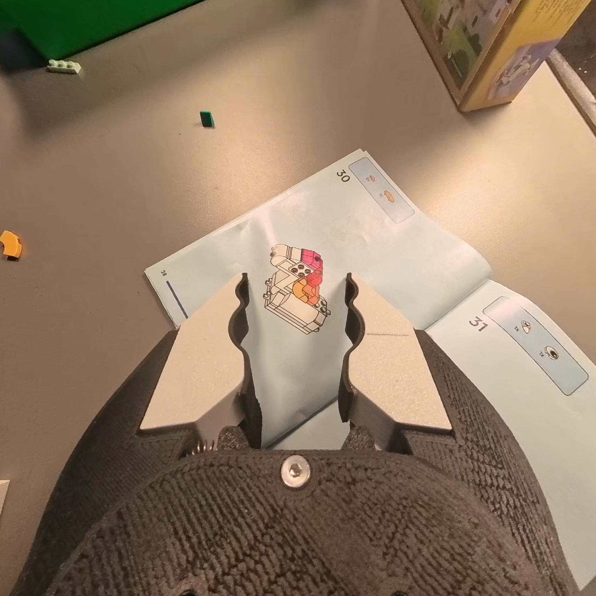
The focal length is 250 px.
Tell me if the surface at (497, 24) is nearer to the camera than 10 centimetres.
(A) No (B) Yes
(A) No
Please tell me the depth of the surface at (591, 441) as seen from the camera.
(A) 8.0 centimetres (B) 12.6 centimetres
(B) 12.6 centimetres
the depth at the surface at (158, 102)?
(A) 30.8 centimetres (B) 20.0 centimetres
(B) 20.0 centimetres
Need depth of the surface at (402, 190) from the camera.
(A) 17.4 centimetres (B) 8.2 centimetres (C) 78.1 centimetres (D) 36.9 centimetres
(A) 17.4 centimetres
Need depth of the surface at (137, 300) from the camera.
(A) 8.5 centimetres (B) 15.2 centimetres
(B) 15.2 centimetres
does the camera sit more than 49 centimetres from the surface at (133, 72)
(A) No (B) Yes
(A) No
